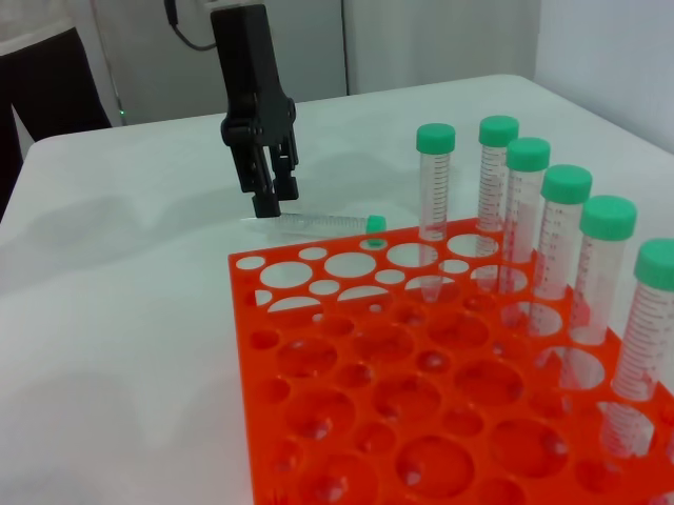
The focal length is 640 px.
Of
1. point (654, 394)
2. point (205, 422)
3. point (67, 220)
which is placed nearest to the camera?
point (654, 394)

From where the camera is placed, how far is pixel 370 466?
255 millimetres

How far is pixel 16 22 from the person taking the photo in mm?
1049

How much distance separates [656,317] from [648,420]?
4.8 cm

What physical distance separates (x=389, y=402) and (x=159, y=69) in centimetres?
172.3

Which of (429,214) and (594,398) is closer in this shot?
(594,398)

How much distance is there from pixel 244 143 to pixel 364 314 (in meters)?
0.18

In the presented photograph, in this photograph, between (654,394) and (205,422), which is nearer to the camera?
(654,394)

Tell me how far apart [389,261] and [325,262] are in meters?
0.04

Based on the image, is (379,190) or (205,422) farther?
(379,190)

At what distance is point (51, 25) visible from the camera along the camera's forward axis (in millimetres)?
1090

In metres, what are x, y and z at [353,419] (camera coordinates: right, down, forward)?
(0.004, 0.073, 0.281)

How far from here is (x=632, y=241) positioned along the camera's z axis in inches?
18.97

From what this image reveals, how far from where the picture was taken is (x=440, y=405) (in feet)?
0.90

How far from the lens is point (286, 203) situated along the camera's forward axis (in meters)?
0.57

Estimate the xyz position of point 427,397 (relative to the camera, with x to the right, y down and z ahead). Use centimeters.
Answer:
(3.8, 6.5, 29.1)

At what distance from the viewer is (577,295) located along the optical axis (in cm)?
29.1

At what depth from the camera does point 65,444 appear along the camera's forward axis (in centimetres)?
33.8

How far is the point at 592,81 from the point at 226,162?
0.42m

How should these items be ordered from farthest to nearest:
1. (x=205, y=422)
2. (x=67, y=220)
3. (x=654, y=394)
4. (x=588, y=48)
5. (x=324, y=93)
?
(x=324, y=93), (x=588, y=48), (x=67, y=220), (x=205, y=422), (x=654, y=394)

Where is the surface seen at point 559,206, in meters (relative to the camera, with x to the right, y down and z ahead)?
(0.099, -0.022, 0.295)

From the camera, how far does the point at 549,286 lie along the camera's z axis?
0.32m

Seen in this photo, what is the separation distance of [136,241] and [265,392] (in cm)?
27.0
